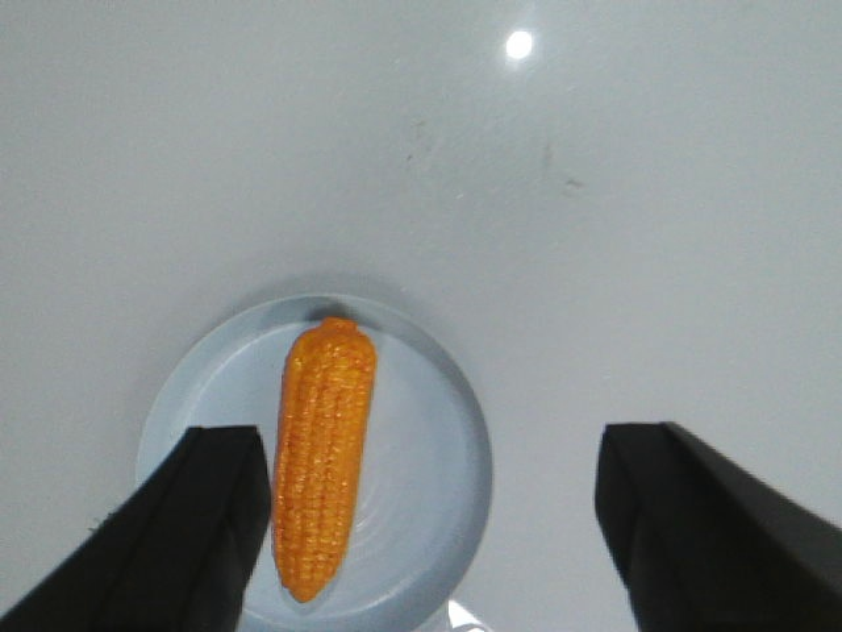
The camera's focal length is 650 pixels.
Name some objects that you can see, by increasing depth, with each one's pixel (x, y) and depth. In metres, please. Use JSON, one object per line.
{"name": "orange toy corn", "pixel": [328, 381], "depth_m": 0.313}
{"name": "light blue plate", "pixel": [421, 515], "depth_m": 0.346}

